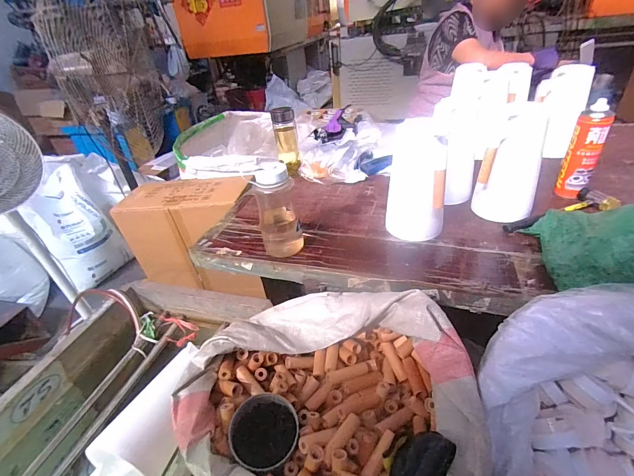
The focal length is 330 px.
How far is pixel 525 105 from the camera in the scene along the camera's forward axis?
3.357 feet

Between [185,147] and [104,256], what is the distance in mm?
658

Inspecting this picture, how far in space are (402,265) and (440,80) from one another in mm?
1217

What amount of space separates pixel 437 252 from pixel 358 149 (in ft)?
1.36

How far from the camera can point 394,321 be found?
0.59 m

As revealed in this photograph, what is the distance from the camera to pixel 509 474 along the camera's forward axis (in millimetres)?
449

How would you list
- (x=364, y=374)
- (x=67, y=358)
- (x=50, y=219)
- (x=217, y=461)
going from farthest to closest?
(x=50, y=219) → (x=67, y=358) → (x=364, y=374) → (x=217, y=461)

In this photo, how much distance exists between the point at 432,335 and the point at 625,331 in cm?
25.4

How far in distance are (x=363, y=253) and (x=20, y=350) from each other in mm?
1307

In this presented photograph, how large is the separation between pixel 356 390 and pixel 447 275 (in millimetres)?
277

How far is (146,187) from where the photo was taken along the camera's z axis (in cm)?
109.6

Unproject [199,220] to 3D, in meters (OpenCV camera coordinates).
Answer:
(-0.358, -0.052, 1.002)

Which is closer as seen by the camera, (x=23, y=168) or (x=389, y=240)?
(x=389, y=240)

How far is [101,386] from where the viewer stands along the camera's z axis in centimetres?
73.7

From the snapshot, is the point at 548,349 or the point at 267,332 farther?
the point at 267,332

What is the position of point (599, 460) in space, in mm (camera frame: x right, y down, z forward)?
(452, 356, 529)

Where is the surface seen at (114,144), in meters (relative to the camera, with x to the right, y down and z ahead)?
(-0.716, -0.333, 1.170)

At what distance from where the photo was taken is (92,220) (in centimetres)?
146.5

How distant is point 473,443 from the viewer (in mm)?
439

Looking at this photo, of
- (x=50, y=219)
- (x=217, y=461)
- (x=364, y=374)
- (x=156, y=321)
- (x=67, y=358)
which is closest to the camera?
(x=217, y=461)

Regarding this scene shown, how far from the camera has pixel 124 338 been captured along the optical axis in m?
0.86

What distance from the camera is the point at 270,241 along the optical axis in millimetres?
718

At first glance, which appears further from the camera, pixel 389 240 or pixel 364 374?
pixel 389 240
